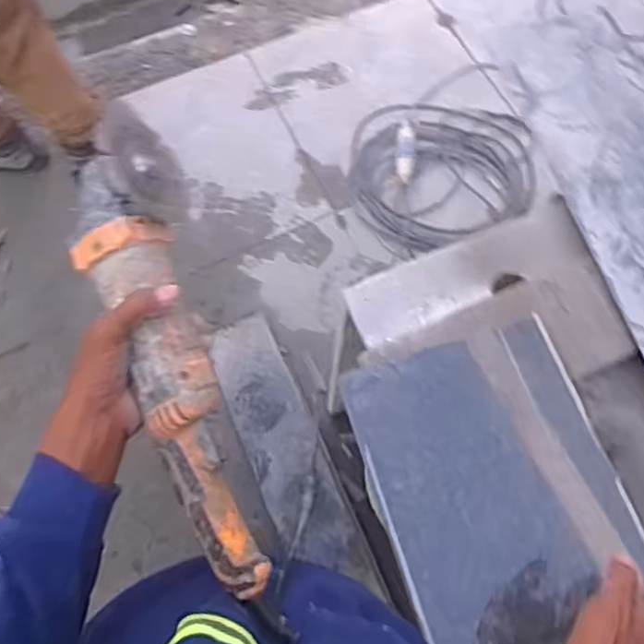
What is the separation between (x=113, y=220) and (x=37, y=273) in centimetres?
121.5

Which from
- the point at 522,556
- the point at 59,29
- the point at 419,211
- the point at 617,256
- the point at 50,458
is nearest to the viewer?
the point at 50,458

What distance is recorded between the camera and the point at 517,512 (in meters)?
0.751

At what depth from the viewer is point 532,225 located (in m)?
0.891

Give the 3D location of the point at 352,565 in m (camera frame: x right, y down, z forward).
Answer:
(0.061, 0.465, 1.427)

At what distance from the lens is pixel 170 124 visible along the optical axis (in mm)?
1828

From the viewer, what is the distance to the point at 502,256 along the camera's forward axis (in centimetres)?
88.3

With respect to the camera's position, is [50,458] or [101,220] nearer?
[50,458]

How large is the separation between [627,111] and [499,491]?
1.784ft

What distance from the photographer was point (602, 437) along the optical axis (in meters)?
0.794

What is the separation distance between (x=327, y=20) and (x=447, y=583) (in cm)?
168.8

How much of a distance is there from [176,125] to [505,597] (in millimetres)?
1494

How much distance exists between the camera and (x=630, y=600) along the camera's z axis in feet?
1.949

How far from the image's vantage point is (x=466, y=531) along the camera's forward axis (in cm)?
74.5

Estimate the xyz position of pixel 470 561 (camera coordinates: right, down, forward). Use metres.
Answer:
(0.152, 0.238, 0.741)

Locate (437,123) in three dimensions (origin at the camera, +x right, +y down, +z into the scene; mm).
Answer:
(319, -554, 1794)

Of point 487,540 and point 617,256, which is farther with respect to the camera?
point 617,256

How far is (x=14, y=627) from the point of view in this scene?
1.539 ft

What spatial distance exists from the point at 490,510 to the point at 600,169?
1.550ft

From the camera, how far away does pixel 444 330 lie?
2.775 ft

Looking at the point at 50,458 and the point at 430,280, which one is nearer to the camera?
the point at 50,458

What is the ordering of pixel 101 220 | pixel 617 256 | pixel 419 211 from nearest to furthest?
pixel 101 220, pixel 617 256, pixel 419 211

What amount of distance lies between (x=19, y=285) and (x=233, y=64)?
869 millimetres
